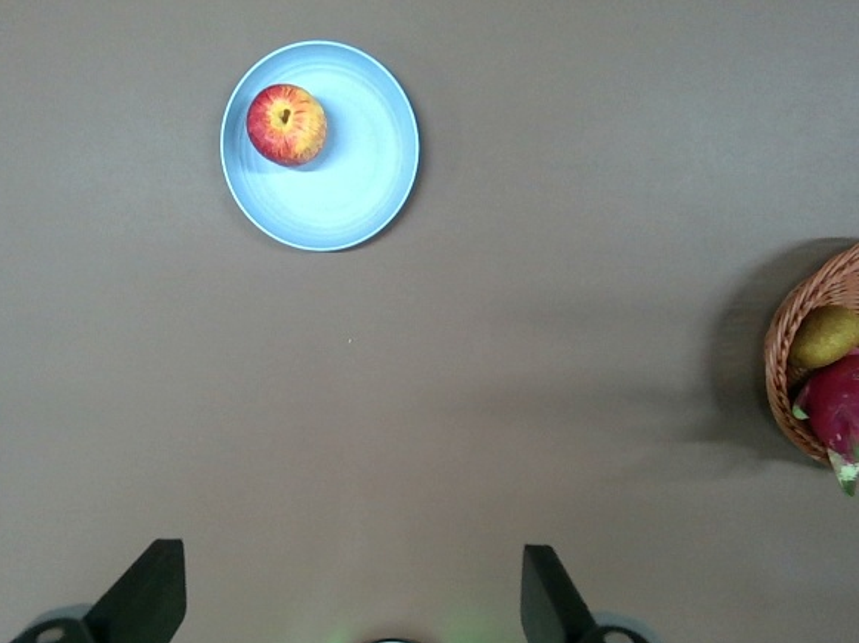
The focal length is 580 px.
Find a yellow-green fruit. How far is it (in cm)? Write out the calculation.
Pixel: (827, 333)
Edges: (824, 306), (824, 365)
Size in the image = 365 − 306 = 59 px
True size ≈ 5.8 cm
Depth = focal length × true size / size in the image = 580 × 5.8 / 59 = 57.0 cm
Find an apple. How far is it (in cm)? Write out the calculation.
Pixel: (286, 124)
Edges: (247, 124), (326, 124)
Size in the image = 326 − 247 = 79 px
True size ≈ 7.2 cm
Depth = focal length × true size / size in the image = 580 × 7.2 / 79 = 52.9 cm
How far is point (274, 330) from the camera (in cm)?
63.4
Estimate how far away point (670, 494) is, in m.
0.662
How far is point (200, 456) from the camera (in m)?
0.673
